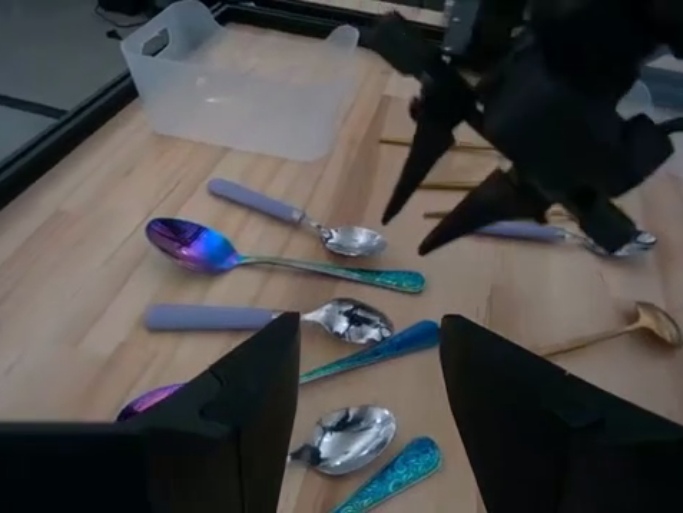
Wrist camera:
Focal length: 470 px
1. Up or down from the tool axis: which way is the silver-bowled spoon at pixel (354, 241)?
down
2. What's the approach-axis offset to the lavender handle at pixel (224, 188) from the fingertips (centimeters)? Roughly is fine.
30 cm
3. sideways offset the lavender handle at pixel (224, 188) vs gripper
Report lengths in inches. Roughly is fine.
left: 4 in
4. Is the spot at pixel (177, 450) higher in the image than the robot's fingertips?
no
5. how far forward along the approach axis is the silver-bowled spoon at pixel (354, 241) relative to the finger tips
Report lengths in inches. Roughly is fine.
10 in
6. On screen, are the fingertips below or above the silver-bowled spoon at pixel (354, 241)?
below
